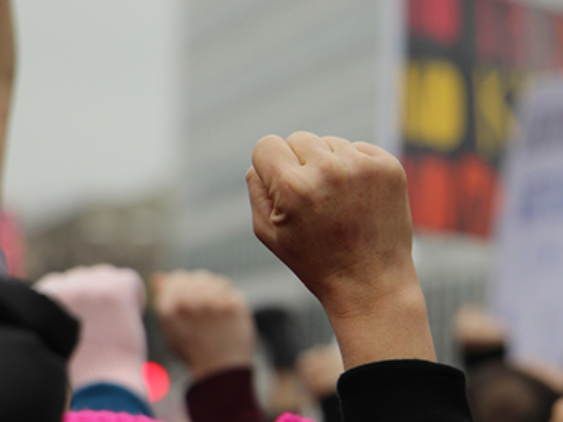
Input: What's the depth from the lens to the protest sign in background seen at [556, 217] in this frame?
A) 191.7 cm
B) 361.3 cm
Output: B)
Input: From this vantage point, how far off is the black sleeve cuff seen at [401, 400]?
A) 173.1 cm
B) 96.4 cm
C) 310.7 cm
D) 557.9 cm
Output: B)
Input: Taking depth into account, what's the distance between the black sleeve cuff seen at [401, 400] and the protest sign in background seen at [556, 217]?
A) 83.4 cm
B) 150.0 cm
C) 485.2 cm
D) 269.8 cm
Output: D)
